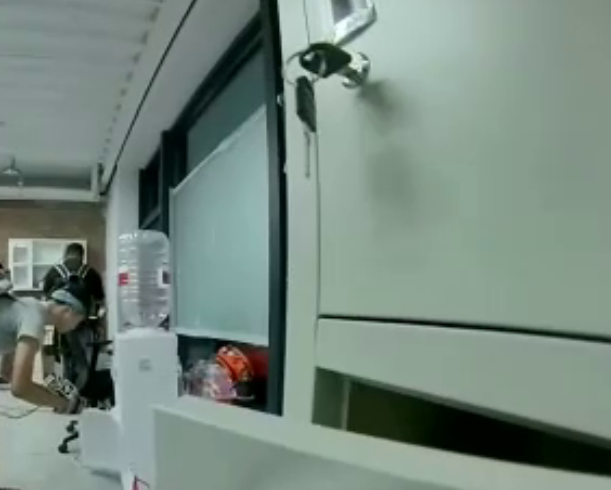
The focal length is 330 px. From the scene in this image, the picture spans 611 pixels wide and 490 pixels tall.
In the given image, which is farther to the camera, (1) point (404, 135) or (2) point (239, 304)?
(2) point (239, 304)

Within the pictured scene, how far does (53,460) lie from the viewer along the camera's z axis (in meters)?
1.248

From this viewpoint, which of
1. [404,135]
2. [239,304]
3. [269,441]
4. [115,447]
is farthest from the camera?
[239,304]

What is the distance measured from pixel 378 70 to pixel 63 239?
4521 mm

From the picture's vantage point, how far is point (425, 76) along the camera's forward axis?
0.159 meters

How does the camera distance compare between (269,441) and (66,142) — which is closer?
(269,441)

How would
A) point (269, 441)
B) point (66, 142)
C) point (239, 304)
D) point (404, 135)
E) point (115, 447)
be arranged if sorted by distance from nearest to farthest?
point (269, 441)
point (404, 135)
point (115, 447)
point (239, 304)
point (66, 142)

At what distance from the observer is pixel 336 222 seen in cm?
19.4

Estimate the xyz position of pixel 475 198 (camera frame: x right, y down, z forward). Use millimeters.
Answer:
(68, -21, 136)

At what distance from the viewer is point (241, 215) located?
1.836 meters

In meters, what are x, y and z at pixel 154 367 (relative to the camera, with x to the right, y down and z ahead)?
(-0.642, 0.510, 1.224)

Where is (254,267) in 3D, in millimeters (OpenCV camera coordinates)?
(-255, 110, 1667)

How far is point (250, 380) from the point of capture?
1449mm

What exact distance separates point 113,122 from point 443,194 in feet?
12.110

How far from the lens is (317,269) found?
0.658 ft

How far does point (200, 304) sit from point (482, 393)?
222.7 centimetres

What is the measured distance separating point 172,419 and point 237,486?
36 mm

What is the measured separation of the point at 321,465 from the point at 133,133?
3.366 metres

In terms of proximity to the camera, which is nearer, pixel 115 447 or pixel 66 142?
pixel 115 447

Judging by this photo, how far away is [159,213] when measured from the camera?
2889 mm

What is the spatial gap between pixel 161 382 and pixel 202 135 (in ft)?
6.309

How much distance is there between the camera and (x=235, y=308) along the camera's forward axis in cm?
178.7

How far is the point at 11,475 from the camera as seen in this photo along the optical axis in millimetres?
991
